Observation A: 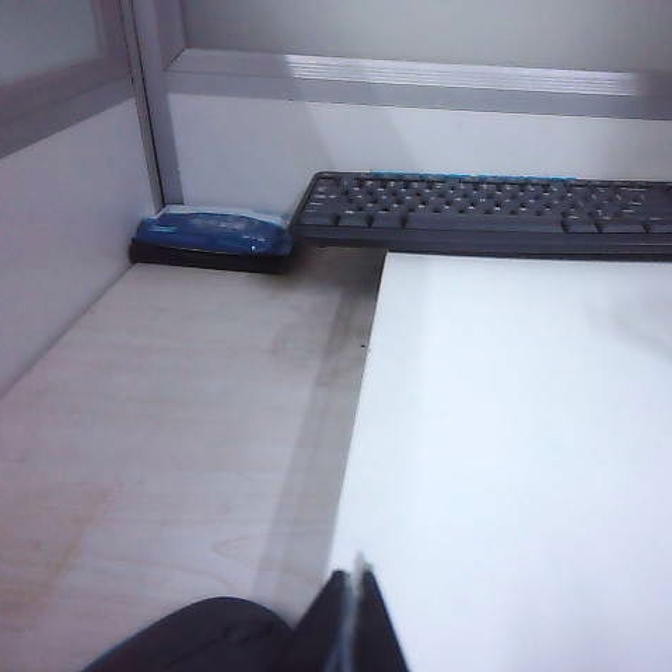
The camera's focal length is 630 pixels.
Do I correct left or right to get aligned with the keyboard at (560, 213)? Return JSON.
{"value": "right"}
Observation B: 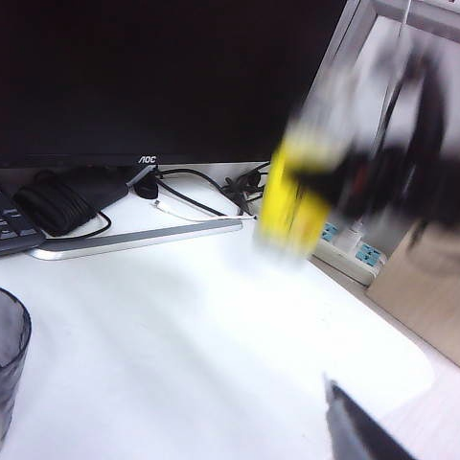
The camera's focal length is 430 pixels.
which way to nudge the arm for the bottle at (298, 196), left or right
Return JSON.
{"value": "right"}
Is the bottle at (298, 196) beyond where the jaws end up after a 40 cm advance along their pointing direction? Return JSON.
{"value": false}
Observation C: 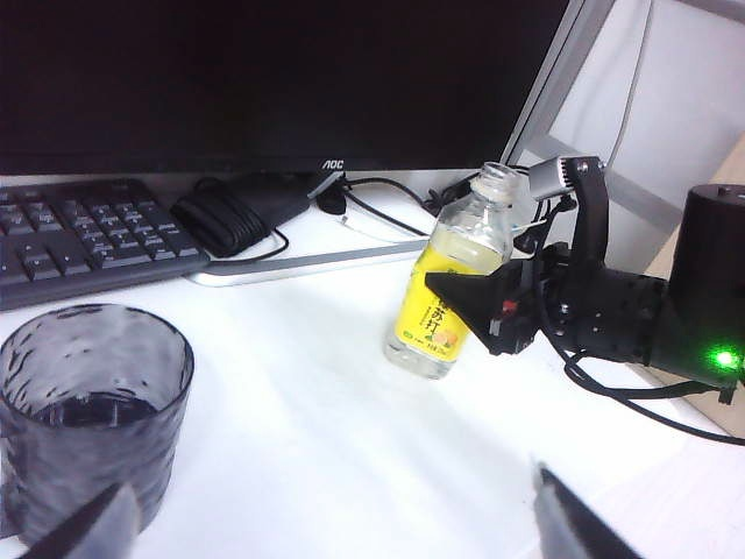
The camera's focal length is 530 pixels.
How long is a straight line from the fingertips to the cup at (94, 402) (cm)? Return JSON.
{"value_cm": 20.0}
